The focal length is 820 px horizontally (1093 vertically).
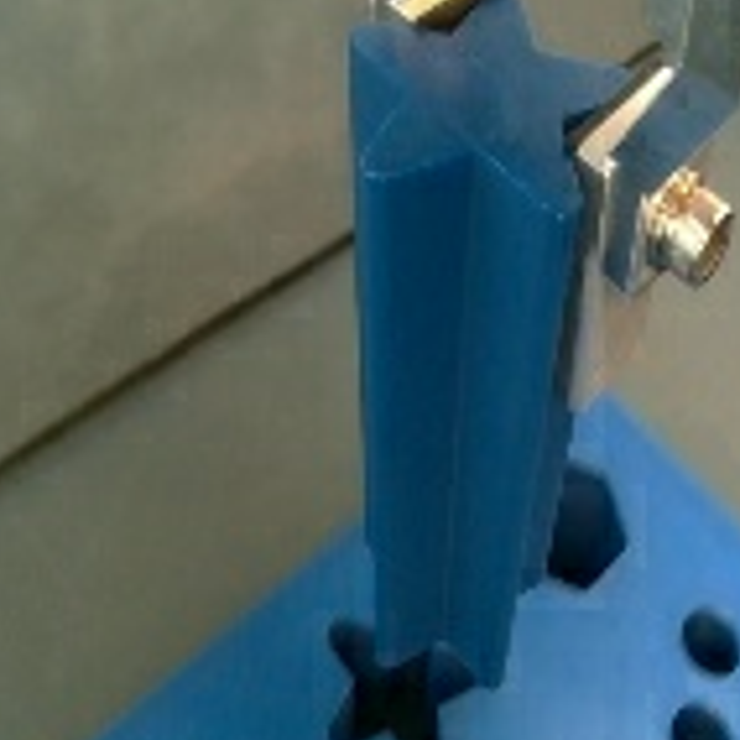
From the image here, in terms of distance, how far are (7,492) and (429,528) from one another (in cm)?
22.9

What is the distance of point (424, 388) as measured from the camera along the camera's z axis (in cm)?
13.6

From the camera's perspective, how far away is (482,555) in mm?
154

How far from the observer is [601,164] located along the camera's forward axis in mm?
113

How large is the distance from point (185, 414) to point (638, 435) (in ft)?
0.608

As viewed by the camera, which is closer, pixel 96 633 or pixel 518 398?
pixel 518 398

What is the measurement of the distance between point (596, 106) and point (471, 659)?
0.093 metres

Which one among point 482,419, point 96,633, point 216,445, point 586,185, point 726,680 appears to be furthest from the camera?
point 216,445

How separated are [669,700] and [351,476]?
14.9cm

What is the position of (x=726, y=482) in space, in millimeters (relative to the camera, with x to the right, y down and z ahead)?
(153, 36, 334)

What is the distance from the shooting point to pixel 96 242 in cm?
35.3

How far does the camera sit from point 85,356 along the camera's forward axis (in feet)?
1.152

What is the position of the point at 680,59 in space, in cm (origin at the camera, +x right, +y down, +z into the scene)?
(4.2, -3.1, 10.8)

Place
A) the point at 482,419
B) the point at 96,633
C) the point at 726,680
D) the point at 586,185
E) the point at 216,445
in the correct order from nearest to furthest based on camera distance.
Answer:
the point at 586,185 → the point at 482,419 → the point at 726,680 → the point at 96,633 → the point at 216,445

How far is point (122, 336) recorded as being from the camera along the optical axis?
0.359 meters

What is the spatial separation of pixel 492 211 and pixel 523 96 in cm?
1.7

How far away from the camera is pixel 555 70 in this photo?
0.423ft

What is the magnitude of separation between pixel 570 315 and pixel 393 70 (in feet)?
0.128

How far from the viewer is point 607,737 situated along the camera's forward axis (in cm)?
21.9

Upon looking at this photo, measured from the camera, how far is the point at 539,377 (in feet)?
0.408

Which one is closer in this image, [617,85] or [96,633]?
[617,85]

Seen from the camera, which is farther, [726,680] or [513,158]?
[726,680]

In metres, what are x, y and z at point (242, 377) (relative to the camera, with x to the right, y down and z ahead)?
(-0.054, 0.003, 0.363)
